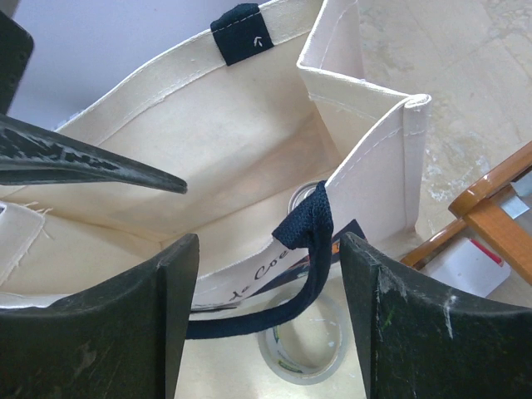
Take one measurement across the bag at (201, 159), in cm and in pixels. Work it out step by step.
True size ≈ 18.2 cm
Edges: (162, 54), (253, 294)
Size in pixels = √((253 - 162)² + (294 - 54)²) = 257 px
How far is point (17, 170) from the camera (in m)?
0.117
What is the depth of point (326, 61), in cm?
20.9
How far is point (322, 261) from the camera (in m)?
0.161
